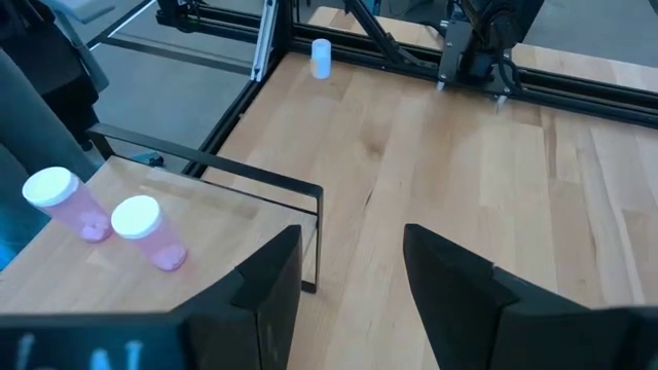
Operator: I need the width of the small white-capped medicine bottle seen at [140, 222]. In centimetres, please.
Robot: 2.4 centimetres
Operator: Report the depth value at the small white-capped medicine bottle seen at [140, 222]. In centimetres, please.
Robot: 19.4 centimetres
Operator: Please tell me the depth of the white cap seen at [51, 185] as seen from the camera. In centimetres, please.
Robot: 20.7 centimetres
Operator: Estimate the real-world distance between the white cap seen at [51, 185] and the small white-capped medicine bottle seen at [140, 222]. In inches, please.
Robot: 2.7 inches
